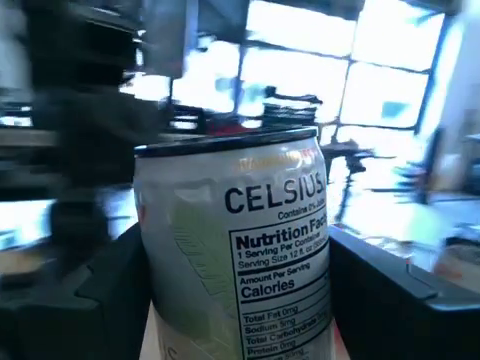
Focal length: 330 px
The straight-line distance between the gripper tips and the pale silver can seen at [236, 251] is 3.6 cm.
